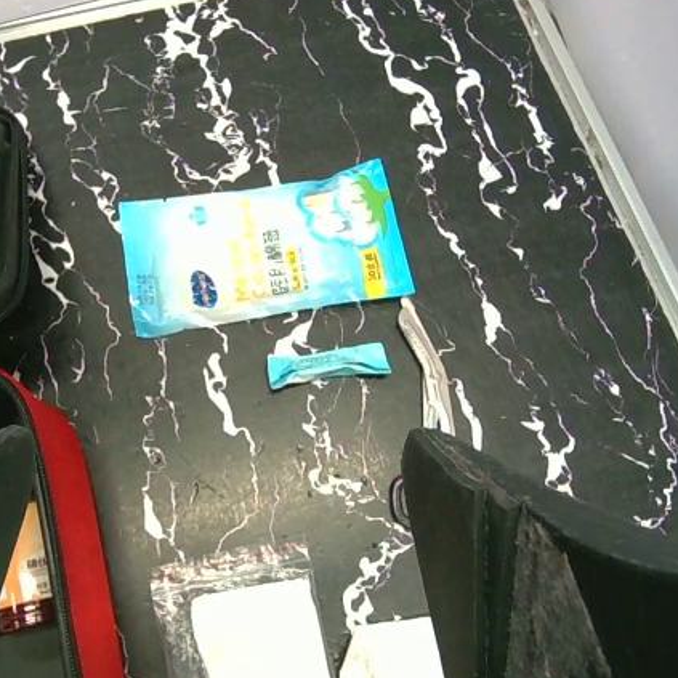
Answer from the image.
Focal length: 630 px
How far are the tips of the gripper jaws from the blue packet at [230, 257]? 261 millimetres.
